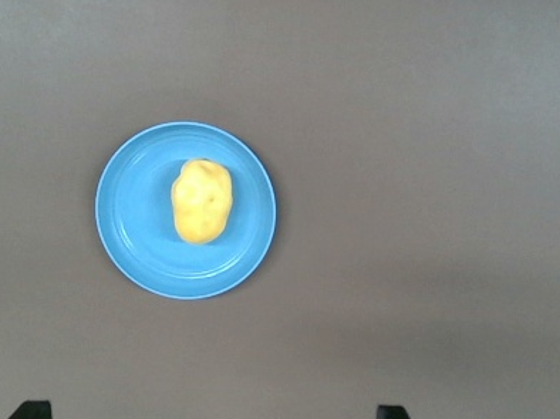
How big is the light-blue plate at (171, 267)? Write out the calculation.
Physical size: about 19.9 cm
Edge pixels: (95, 210), (275, 210)
Apparent size = 275 - 95 = 180 px
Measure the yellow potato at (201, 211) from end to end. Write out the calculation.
Physical size: about 8.9 cm
Edge pixels: (201, 159), (201, 243)
Apparent size = 243 - 159 = 84 px
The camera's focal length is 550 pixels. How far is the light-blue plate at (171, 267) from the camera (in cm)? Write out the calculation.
Distance from the camera = focal length * physical size / apparent size = 550 * 19.9 / 180 = 60.8 cm
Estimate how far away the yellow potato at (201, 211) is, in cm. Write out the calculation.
Distance from the camera = focal length * physical size / apparent size = 550 * 8.9 / 84 = 58.3 cm
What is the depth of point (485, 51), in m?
0.593
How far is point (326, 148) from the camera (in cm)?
61.5
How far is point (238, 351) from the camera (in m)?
0.664
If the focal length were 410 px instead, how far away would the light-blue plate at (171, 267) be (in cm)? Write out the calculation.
Distance from the camera = focal length * physical size / apparent size = 410 * 19.9 / 180 = 45.3 cm
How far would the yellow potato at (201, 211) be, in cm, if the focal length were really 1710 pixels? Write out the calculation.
Distance from the camera = focal length * physical size / apparent size = 1710 * 8.9 / 84 = 181.2 cm
